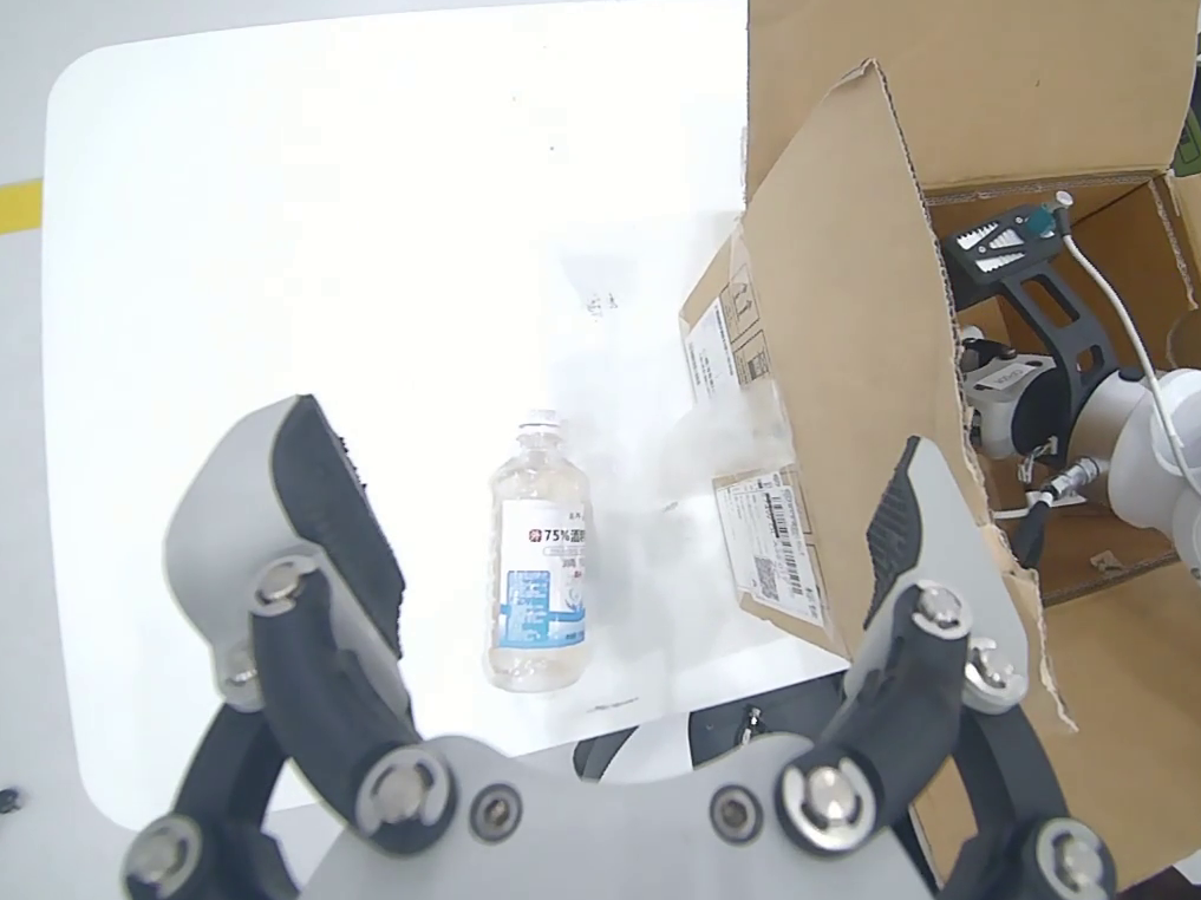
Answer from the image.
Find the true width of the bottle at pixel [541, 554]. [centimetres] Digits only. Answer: 6.2
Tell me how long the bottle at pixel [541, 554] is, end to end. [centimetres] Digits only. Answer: 18.4
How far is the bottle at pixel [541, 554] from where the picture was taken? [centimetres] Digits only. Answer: 35.4
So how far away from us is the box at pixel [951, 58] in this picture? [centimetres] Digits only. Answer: 28.0
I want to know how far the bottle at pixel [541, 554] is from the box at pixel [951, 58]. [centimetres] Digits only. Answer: 35.8
